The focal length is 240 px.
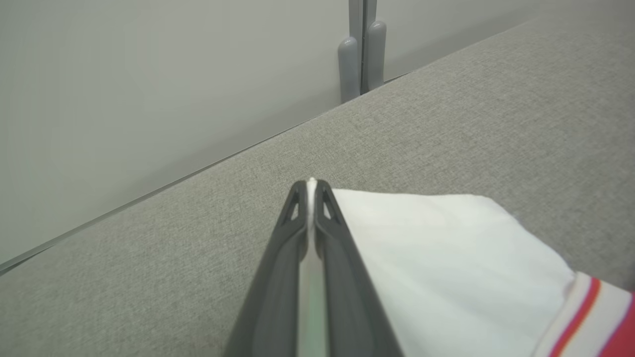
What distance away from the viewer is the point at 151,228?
0.163 m

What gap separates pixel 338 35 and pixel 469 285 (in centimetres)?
39.3

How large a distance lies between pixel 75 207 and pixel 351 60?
1.897 feet

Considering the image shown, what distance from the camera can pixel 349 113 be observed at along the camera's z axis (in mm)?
195

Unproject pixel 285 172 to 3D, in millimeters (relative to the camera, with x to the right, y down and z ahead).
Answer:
(-22, 0, 169)

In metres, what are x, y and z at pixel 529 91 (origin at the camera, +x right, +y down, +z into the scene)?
(0.154, -0.059, 0.170)

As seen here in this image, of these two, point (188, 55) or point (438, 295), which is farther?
point (188, 55)

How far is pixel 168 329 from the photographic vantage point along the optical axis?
0.406ft

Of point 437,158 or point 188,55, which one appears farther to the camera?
point 188,55

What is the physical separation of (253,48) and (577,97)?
0.367 metres

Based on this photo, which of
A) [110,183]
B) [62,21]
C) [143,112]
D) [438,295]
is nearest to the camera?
[438,295]

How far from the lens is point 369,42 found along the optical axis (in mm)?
421

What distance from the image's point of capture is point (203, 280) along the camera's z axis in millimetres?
135

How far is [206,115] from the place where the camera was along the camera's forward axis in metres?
0.423

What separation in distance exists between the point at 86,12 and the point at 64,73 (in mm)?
93

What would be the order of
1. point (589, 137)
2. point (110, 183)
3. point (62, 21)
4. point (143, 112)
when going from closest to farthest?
1. point (589, 137)
2. point (62, 21)
3. point (143, 112)
4. point (110, 183)

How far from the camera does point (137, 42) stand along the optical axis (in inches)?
11.83

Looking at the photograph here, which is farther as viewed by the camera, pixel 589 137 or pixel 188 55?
pixel 188 55

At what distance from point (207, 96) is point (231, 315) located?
36.4 cm

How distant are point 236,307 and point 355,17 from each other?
0.416 metres

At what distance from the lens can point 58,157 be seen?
385 millimetres

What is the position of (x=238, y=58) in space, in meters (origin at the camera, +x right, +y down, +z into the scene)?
(-0.120, -0.172, 0.364)

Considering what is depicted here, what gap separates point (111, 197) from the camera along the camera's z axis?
0.449 metres
